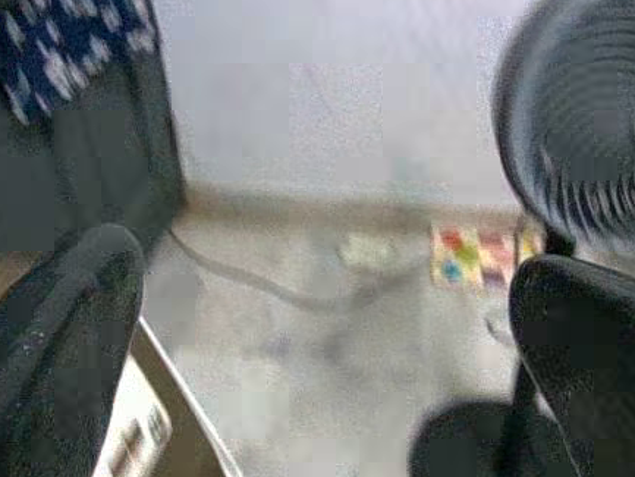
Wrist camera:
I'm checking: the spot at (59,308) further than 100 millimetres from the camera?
No.
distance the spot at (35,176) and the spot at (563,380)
Estimated: 976 millimetres.
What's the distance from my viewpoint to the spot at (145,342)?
The camera is 313 millimetres from the spot at (145,342).
